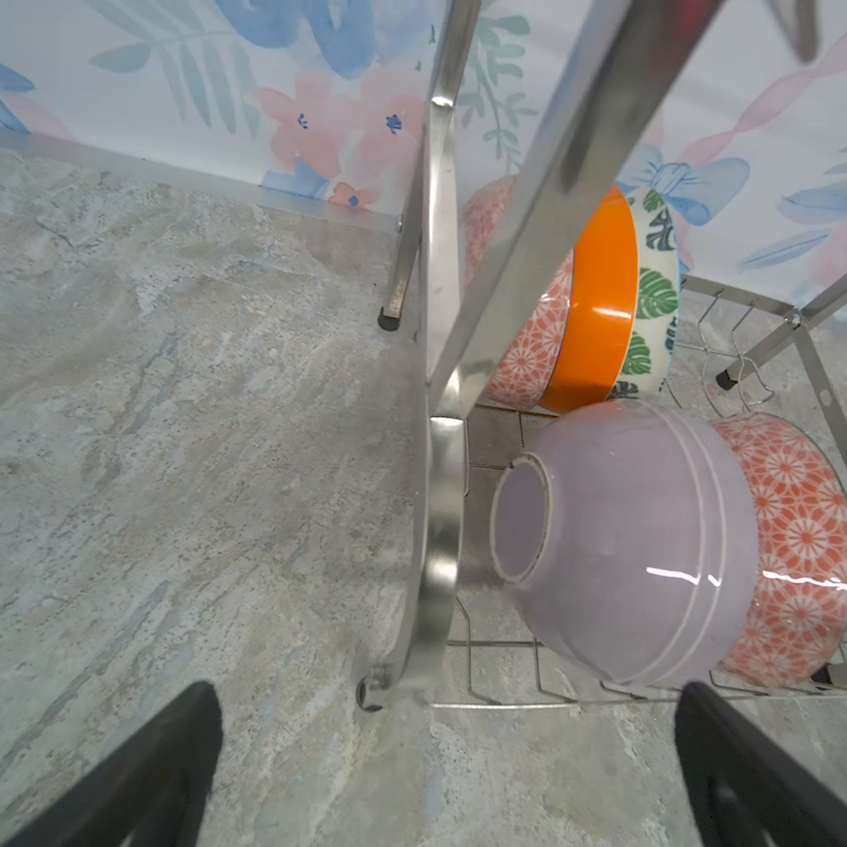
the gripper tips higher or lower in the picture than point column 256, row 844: higher
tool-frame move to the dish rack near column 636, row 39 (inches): right: 1.0, up: 4.0, forward: 0.6
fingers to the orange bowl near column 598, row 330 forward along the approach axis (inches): 5.9
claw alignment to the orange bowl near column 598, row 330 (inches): right: 2.7, up: 1.2
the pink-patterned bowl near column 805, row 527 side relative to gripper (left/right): right
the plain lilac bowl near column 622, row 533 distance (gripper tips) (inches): 3.6
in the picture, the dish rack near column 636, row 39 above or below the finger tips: above
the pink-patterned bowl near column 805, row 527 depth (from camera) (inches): 7.0
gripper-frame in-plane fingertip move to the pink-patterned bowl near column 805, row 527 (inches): right: 5.2, down: 0.8
